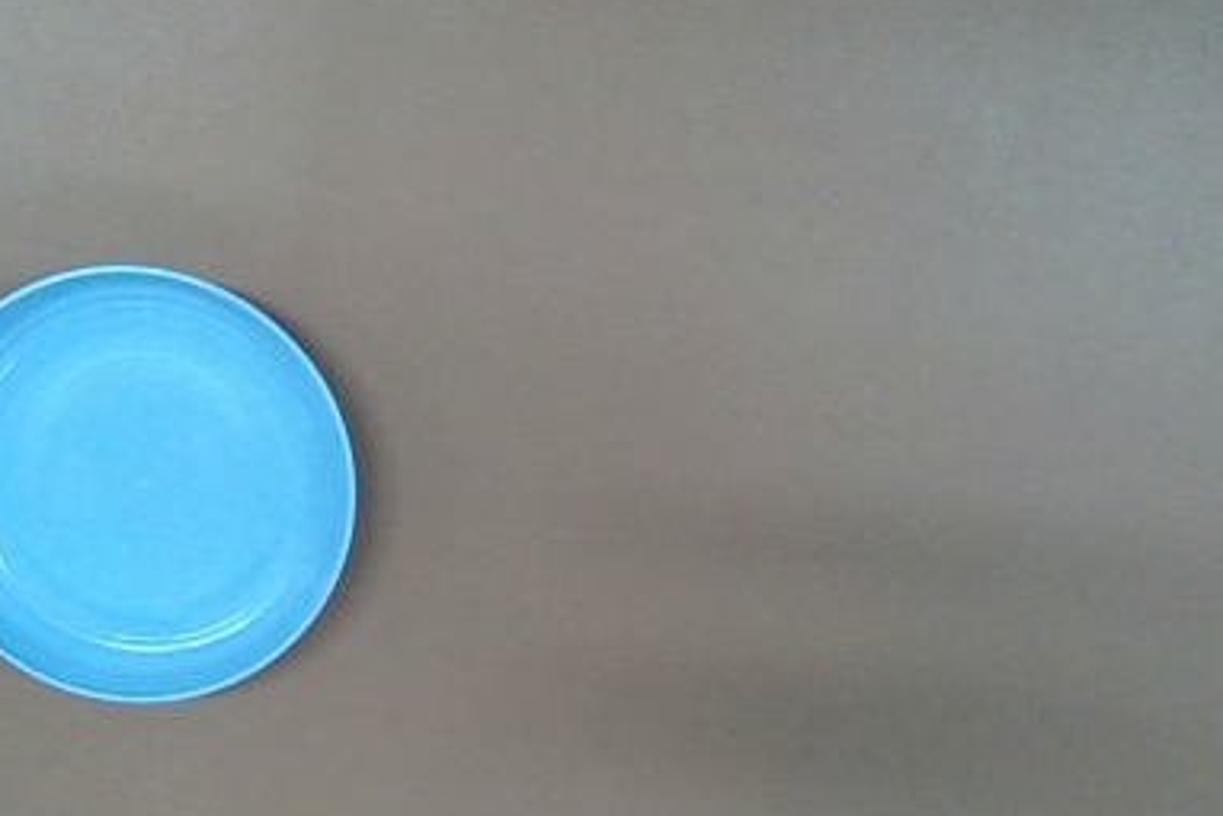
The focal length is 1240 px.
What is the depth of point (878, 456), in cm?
56.1
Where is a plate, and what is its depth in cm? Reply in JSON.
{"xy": [132, 475], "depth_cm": 55.9}
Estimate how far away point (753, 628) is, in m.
0.576
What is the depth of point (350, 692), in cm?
58.2
